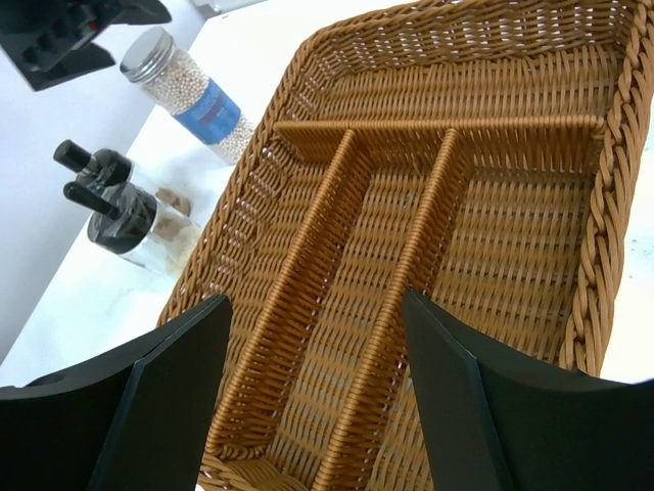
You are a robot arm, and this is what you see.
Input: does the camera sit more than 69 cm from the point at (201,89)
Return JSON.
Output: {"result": false}
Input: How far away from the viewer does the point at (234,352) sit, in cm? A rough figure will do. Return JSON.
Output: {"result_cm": 34}
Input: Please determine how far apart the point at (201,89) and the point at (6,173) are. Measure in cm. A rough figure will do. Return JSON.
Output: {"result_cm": 39}
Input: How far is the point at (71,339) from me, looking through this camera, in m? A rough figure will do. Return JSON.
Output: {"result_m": 0.49}
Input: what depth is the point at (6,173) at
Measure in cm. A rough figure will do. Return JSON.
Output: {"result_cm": 58}
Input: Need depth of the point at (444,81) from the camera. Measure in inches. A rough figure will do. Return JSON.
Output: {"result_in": 14}
